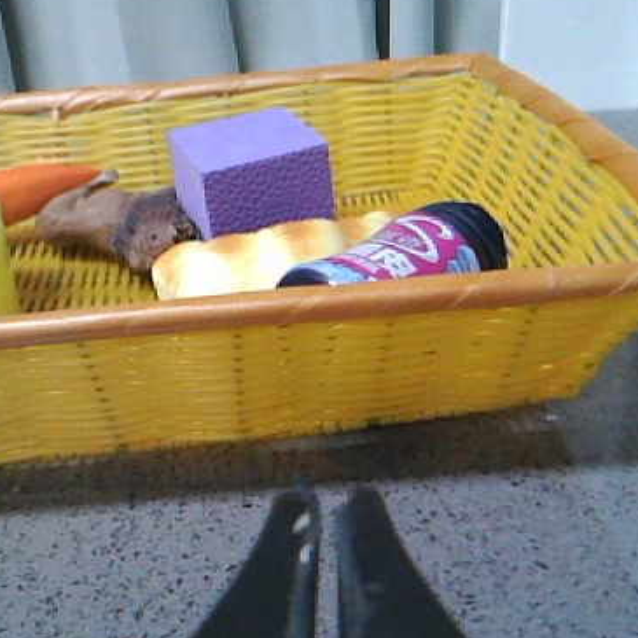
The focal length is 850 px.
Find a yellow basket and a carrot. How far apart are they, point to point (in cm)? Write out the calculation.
Yellow basket: pixel (102, 371), depth ≈ 24.1 cm
Carrot: pixel (25, 189), depth ≈ 42.6 cm
Offset across the image ≈ 11.6 cm
Depth offset = 42.6 - 24.1 = 18.5 cm
Distance = √(offset across the image² + depth offset²) = √(11.6² + 18.5²) = 21.8 cm
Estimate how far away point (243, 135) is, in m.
0.388
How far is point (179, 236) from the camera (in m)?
0.375
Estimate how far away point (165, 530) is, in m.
0.260
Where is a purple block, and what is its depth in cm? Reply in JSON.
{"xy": [254, 170], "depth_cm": 36.3}
